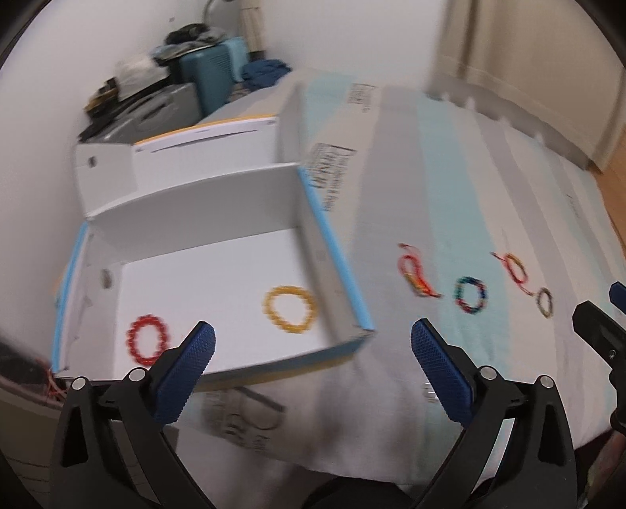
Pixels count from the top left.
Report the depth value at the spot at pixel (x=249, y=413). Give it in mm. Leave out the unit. 240
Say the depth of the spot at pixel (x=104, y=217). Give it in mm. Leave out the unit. 258
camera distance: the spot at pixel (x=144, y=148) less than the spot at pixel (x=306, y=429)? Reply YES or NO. NO.
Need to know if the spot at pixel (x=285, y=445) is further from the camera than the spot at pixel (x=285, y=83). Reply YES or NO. NO.
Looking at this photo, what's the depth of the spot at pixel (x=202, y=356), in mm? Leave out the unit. 93
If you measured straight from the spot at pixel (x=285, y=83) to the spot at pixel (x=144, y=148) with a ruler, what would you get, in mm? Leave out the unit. 759
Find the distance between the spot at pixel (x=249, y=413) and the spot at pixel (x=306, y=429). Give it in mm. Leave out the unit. 70
